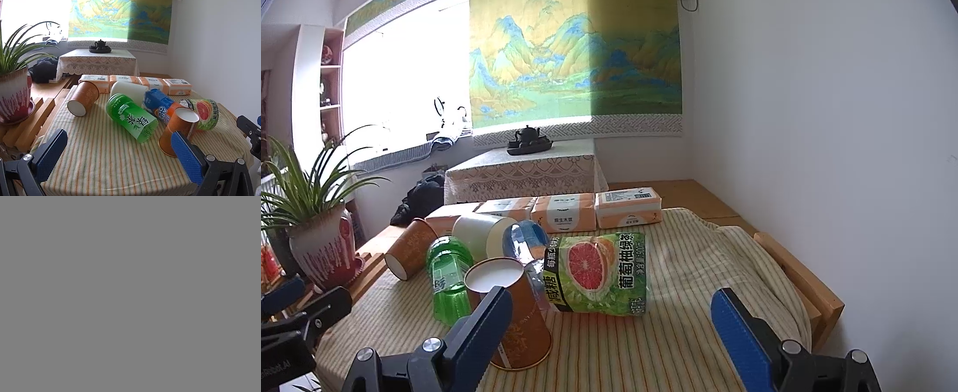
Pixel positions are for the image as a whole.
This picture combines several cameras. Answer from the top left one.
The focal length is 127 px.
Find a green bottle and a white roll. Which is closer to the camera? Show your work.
Green bottle: pixel (131, 117), depth ≈ 25.3 cm
White roll: pixel (128, 88), depth ≈ 35.3 cm
Comparison: 25.3 < 35.3
Closer to the camera: green bottle
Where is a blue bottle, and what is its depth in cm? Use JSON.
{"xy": [160, 100], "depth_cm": 31.7}
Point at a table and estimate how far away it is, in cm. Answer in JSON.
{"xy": [98, 158], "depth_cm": 21.1}
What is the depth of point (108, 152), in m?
0.23
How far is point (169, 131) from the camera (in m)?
0.22
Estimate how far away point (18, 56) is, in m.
0.25
